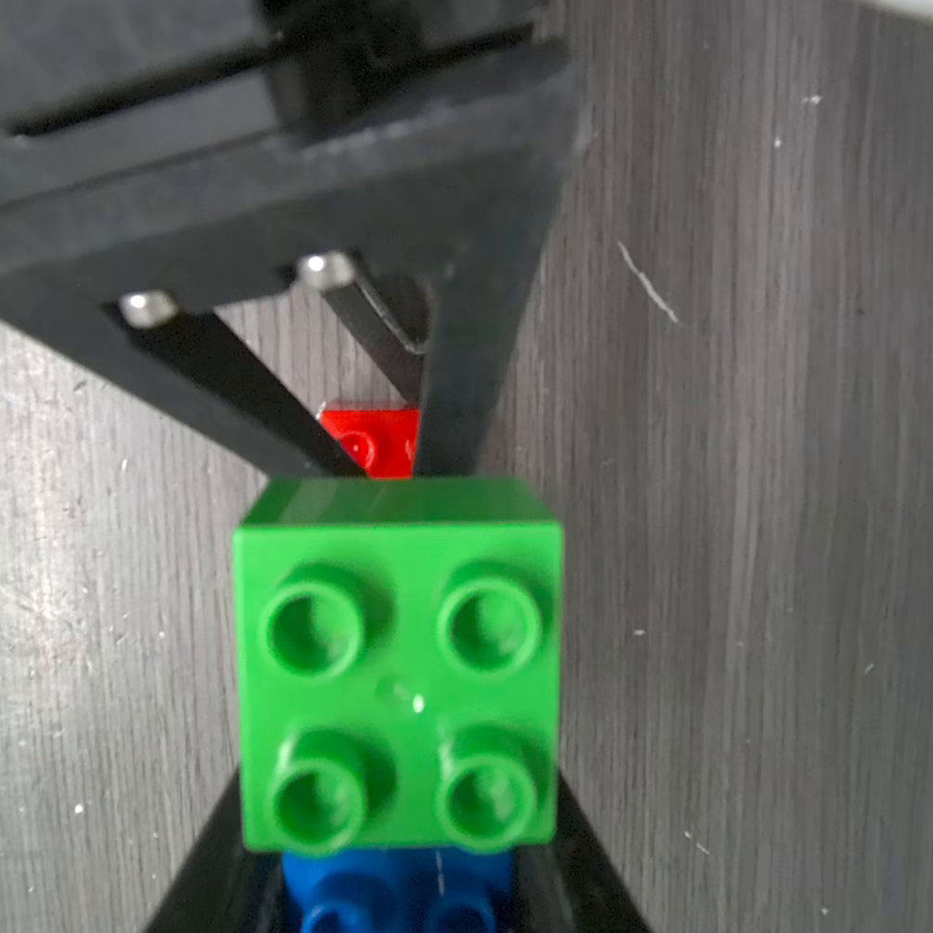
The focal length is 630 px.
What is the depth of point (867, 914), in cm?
17.2
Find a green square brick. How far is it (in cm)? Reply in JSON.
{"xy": [400, 585], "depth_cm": 6.1}
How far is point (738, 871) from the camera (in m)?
0.170
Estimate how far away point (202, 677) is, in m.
0.160
